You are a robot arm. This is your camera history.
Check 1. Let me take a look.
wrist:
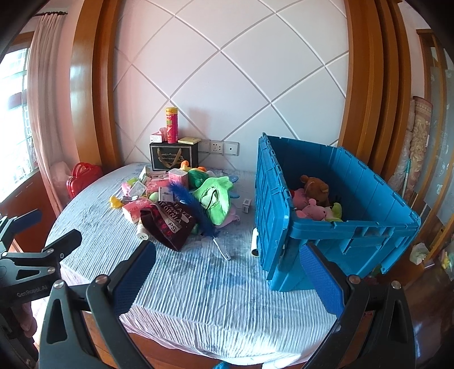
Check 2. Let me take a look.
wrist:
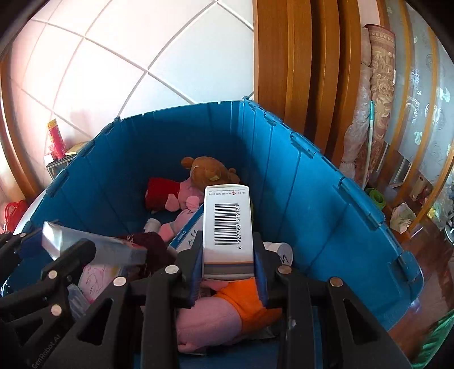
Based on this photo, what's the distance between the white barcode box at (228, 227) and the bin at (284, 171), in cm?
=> 19.9 cm
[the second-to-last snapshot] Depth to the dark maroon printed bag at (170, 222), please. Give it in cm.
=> 56.9 cm
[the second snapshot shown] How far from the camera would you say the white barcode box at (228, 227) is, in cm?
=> 10.3 cm
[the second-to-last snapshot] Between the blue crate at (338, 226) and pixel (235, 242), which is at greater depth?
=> pixel (235, 242)
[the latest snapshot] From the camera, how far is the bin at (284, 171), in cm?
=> 27.0 cm
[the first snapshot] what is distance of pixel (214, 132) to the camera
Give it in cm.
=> 99.9 cm
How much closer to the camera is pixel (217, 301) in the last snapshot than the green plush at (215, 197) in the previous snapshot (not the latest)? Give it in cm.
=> 45.5 cm
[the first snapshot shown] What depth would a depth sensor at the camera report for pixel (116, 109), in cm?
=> 97.2 cm
